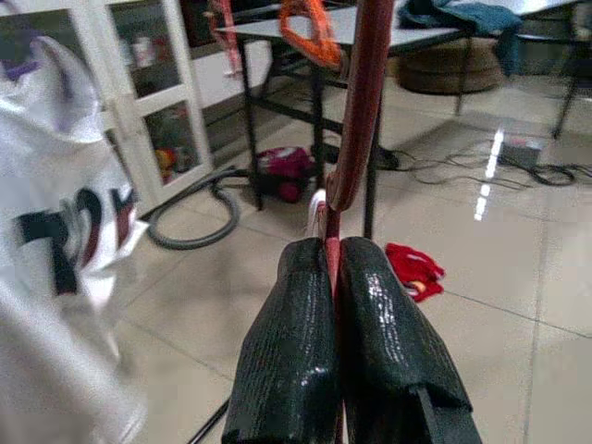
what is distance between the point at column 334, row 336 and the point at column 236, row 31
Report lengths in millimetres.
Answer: 1157 millimetres.
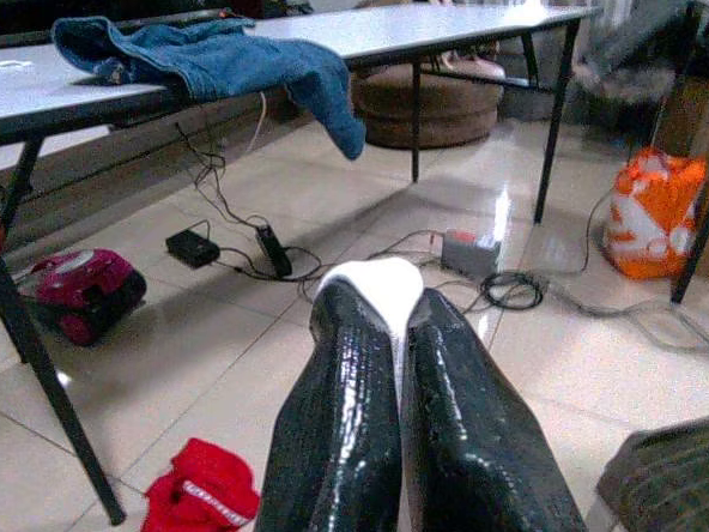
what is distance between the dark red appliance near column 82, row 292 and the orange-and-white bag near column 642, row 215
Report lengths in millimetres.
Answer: 1367 millimetres.
